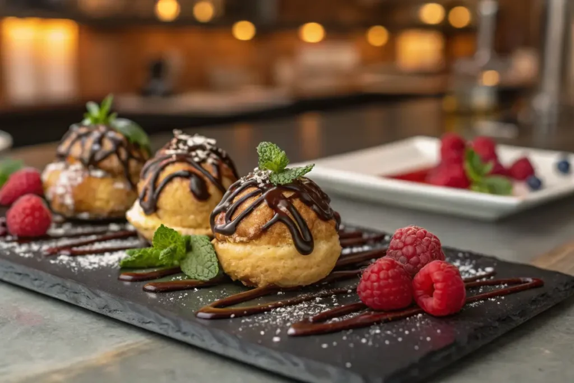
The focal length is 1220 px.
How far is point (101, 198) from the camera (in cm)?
59.4
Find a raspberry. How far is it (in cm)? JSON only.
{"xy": [385, 286], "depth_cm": 45.5}
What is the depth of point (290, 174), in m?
0.496
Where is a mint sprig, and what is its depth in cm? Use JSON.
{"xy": [176, 254], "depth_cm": 50.7}
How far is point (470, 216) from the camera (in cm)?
63.3
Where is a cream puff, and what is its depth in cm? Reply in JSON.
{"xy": [276, 231], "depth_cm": 48.8}
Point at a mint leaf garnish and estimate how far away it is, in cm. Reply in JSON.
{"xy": [115, 122], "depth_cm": 61.5}
